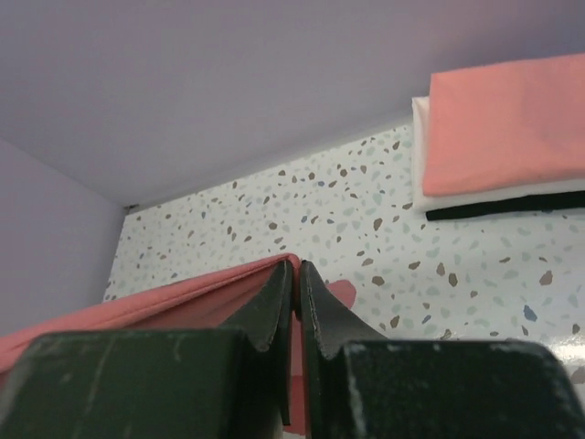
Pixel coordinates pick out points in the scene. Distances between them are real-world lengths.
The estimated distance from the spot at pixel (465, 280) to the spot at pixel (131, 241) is 31.7 inches.
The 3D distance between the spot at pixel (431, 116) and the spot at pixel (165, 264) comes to 25.3 inches.
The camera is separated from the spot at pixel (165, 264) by 32.9 inches.
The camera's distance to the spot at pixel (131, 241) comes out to 37.1 inches.
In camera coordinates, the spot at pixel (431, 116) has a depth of 22.4 inches.
